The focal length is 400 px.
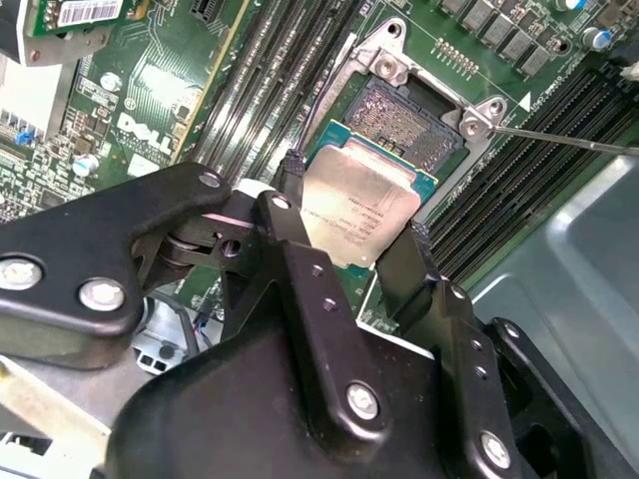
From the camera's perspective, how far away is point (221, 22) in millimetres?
159

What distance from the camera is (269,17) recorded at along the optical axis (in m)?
0.155

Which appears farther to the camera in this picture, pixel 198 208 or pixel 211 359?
pixel 198 208

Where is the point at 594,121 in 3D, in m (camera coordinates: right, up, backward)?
(0.121, 0.051, -0.171)

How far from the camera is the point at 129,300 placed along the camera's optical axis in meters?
0.062

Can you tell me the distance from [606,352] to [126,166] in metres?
0.223

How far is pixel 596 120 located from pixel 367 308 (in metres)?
0.148

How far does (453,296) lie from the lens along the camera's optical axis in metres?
0.116

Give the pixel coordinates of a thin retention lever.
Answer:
(560, 138)

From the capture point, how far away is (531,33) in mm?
156

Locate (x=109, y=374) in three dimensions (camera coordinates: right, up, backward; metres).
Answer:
(-0.032, -0.021, -0.061)

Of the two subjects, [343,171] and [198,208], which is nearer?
[198,208]

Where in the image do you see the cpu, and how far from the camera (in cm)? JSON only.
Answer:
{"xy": [362, 200], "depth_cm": 14.2}

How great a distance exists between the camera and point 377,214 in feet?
0.476

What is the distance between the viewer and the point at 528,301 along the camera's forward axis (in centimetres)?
19.0

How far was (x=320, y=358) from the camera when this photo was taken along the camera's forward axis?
64mm

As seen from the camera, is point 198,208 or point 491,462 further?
point 198,208

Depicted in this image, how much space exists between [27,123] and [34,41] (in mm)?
96

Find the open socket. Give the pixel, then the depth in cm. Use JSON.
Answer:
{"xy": [404, 111], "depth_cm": 17.2}

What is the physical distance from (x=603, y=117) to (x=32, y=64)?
0.214 metres
